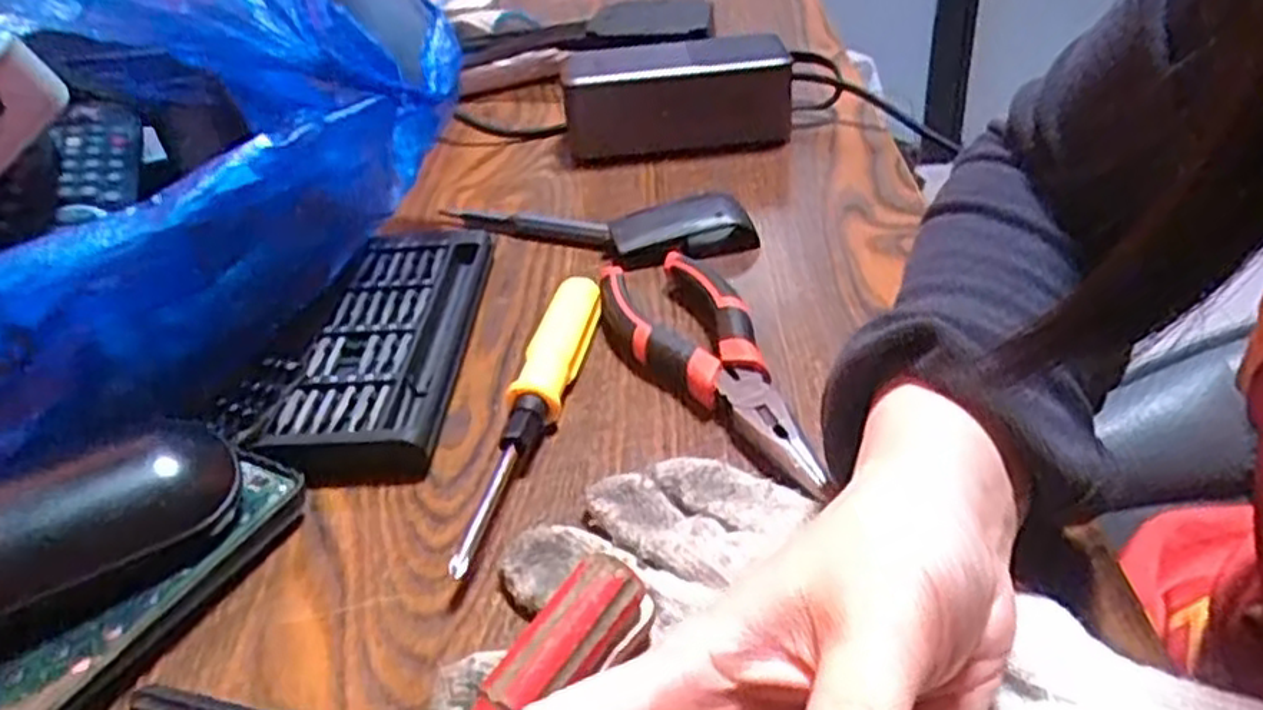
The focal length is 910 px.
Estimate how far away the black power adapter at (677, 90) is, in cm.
52.0
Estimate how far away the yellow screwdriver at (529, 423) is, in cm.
33.5
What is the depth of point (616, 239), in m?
0.44
